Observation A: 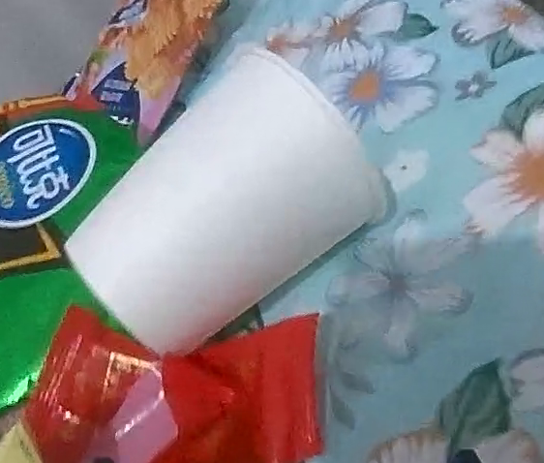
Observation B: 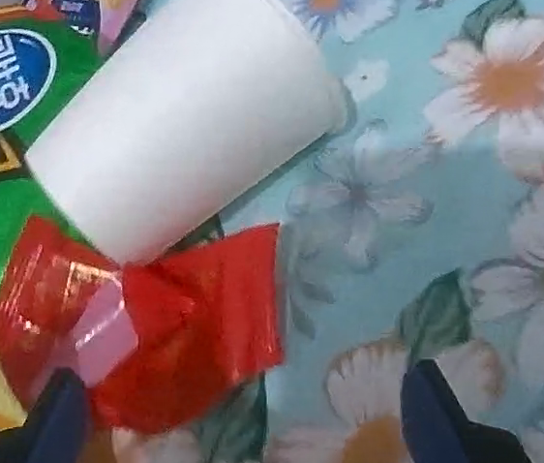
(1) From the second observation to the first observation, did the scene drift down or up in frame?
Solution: down
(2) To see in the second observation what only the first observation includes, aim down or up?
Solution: up
